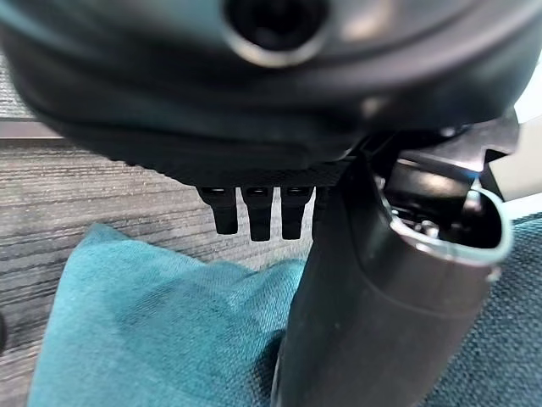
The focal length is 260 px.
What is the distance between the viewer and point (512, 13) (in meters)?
0.037

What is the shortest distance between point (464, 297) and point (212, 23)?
6.8cm

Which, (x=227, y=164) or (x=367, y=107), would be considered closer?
(x=367, y=107)

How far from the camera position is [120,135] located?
5.7cm

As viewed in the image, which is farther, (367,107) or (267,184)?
(267,184)

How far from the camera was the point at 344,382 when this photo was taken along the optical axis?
7.1cm

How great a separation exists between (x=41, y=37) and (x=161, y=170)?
0.126ft

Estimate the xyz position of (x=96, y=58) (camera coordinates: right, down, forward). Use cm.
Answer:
(-3.2, -2.6, 4.4)

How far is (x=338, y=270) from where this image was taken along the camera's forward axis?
0.063 metres

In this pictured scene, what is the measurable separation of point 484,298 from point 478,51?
0.048m

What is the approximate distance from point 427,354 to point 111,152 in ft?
0.297

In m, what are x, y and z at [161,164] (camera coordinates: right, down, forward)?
(-0.034, -0.014, 0.071)

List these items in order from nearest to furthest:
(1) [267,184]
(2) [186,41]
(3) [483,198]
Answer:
1. (2) [186,41]
2. (3) [483,198]
3. (1) [267,184]

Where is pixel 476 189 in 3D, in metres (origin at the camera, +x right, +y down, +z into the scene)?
(0.049, -0.006, 0.066)

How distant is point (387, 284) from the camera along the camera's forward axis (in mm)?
54

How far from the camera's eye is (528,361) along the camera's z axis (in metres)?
0.079

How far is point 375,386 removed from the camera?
0.226ft

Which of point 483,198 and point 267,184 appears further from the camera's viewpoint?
point 267,184

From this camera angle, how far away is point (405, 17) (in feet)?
0.131

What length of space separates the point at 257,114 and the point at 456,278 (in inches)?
2.02

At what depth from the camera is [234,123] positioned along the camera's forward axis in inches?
2.13

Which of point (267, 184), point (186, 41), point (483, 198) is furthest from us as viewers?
point (267, 184)
